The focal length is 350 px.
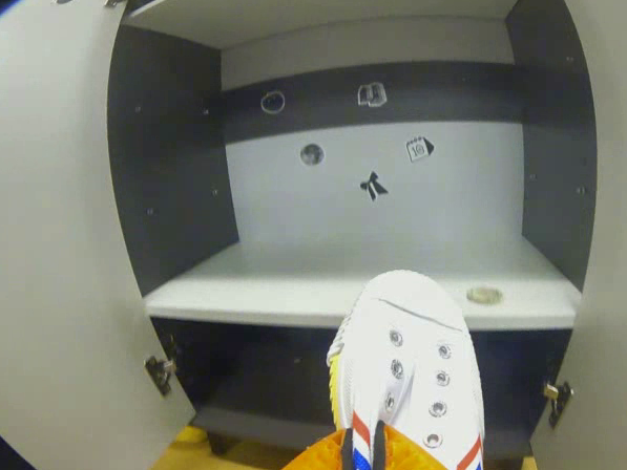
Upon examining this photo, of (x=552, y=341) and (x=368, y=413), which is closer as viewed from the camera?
(x=368, y=413)

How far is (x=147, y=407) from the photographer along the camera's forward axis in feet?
1.071

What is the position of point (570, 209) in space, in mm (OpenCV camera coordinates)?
(260, -44, 270)

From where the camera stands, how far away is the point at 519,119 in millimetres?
421

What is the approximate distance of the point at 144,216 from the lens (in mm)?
392

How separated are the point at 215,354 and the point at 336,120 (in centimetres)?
45.6

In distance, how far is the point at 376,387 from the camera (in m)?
0.126

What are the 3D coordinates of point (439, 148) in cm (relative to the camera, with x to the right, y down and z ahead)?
(18.8, -16.0, 47.7)

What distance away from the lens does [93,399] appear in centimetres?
26.1

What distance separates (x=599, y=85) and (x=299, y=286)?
1.173 feet

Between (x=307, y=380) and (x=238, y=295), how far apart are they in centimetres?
17.7

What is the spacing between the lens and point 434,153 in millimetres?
482

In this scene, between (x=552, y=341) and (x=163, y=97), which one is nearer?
(x=552, y=341)

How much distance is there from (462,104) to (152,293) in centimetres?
53.5

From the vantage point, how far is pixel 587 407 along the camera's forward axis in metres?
0.158

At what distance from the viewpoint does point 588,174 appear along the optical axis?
0.221 meters

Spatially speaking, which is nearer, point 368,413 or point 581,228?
point 368,413

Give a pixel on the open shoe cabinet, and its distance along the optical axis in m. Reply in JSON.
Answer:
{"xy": [306, 283], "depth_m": 0.358}
